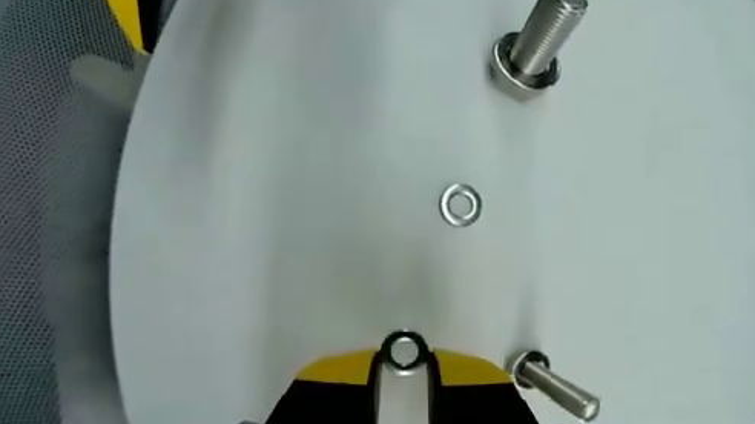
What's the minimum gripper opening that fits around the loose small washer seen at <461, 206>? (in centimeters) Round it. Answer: 2 cm
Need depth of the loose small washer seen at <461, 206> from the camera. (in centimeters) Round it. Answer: 15 cm
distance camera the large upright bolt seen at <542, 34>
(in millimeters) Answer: 112 mm
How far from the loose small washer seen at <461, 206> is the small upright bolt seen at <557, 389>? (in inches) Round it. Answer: 4 in
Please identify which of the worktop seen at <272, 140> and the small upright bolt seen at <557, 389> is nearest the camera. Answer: the small upright bolt
